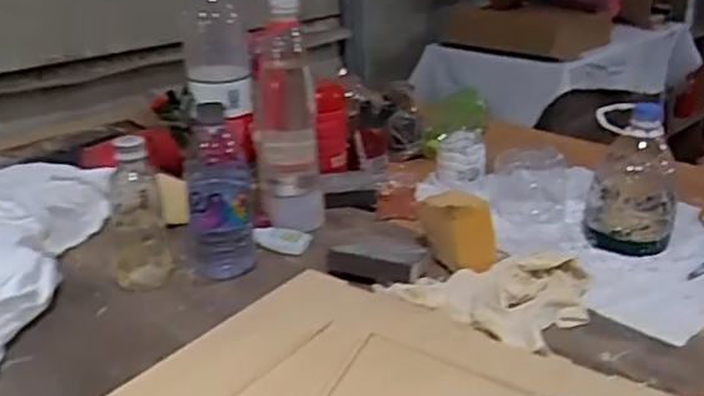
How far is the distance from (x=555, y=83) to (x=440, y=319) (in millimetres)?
959

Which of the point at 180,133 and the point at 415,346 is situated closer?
the point at 415,346

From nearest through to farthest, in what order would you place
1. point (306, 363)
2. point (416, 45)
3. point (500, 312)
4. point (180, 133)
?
1. point (306, 363)
2. point (500, 312)
3. point (180, 133)
4. point (416, 45)

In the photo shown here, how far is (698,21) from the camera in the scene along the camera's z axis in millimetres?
2365

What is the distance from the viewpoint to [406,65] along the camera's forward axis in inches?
77.03

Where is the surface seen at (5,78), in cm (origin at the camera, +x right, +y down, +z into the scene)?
(-57.0, -19.6, 116.0)

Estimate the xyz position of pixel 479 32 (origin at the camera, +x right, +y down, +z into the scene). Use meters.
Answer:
(0.306, -0.395, 1.686)

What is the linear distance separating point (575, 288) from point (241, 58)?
0.531 m

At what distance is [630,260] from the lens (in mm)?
796

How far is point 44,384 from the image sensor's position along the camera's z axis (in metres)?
0.627

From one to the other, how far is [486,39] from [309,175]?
0.949m

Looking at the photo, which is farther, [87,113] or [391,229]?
[87,113]

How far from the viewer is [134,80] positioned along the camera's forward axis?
1334mm

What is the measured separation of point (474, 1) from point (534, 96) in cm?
45.9

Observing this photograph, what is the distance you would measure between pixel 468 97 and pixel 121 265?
2.285 feet

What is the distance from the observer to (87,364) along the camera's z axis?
2.150 ft

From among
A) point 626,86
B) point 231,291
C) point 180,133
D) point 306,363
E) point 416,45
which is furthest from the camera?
point 416,45

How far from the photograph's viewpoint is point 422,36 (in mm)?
1910

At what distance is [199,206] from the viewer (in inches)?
29.05

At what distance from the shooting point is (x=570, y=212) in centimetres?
89.1

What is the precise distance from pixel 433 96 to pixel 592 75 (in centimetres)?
36.2

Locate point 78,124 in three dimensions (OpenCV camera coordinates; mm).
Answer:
(-493, -132, 1272)

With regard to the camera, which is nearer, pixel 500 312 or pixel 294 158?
pixel 500 312
